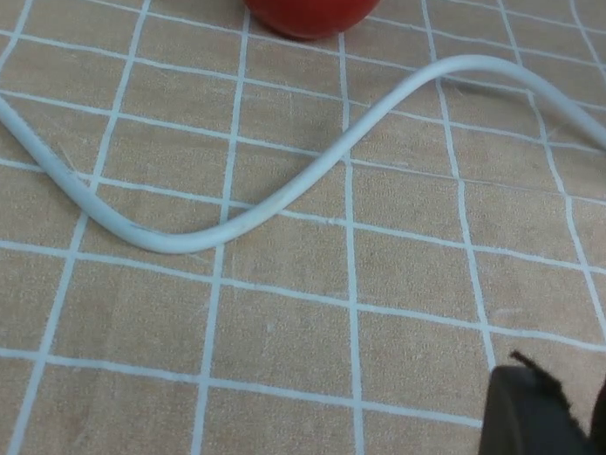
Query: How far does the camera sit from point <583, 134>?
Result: 36.6 centimetres
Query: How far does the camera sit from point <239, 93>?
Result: 32.7 centimetres
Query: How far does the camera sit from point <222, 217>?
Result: 27.8 centimetres
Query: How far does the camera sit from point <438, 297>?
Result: 27.9 centimetres
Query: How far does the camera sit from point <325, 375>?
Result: 24.7 centimetres
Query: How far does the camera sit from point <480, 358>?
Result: 26.2 centimetres
